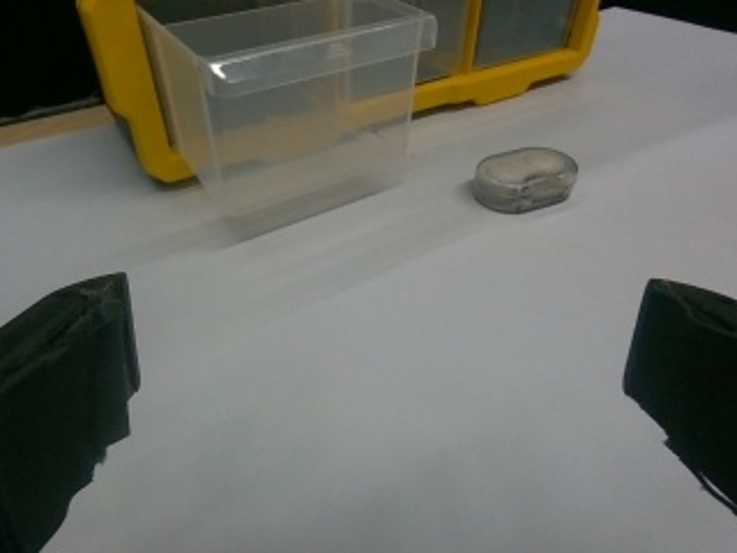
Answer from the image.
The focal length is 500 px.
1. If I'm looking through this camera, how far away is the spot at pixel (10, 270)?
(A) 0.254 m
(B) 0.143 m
(A)
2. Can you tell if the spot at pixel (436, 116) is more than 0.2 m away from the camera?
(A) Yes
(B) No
(A)
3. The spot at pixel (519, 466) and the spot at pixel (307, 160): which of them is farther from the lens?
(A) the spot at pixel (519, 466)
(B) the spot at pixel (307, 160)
(B)
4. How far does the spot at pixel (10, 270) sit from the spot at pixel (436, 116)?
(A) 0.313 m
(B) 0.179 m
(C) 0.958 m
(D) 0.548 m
(A)
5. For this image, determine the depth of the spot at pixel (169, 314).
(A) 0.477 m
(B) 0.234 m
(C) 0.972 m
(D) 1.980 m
(B)
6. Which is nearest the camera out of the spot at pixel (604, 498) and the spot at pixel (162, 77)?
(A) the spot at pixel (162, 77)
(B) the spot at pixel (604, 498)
(B)
